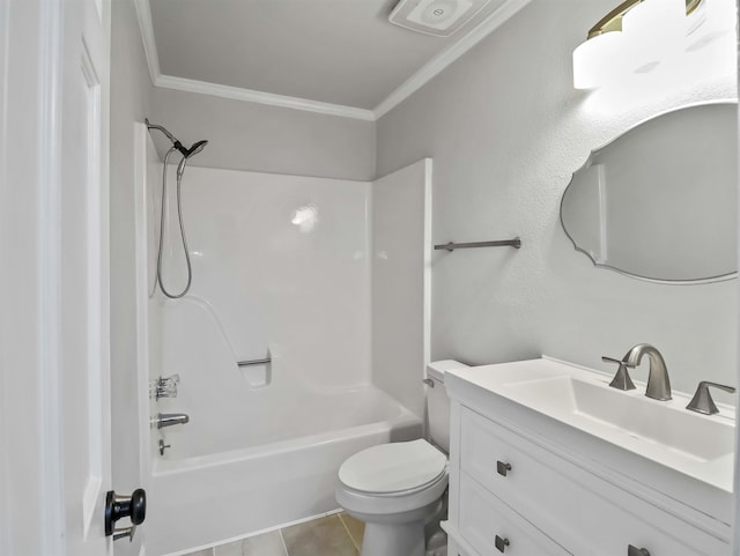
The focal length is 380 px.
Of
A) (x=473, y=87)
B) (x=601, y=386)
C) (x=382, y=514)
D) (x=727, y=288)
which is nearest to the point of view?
(x=727, y=288)

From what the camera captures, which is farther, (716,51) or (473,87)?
(473,87)

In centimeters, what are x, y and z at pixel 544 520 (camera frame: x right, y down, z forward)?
(45, 62, 98)

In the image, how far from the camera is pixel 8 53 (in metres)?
0.32

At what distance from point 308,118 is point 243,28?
91cm

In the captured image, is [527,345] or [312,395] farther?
[312,395]

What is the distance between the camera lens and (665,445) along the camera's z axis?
1032mm

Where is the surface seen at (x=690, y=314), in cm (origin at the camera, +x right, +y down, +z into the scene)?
(92, 11, 110)

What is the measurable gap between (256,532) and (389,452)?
83cm

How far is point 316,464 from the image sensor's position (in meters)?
2.05

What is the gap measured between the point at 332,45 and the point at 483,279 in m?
1.47

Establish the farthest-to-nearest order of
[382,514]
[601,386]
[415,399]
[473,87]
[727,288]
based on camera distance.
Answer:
[415,399] → [473,87] → [382,514] → [601,386] → [727,288]

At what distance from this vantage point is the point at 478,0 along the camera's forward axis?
1.63 m

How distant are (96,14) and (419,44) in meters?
1.74

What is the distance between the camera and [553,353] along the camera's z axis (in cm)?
151

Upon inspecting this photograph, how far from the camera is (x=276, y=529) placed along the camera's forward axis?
78.6 inches

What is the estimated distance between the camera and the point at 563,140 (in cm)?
146

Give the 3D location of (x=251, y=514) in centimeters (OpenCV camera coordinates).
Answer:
(-60, 120, 195)

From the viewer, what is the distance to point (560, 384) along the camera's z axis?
1308mm

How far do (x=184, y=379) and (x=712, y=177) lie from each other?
2639 millimetres

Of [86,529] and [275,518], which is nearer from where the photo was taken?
[86,529]

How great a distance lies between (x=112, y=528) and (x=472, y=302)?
5.39 ft

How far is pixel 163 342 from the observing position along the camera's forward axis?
2350 mm
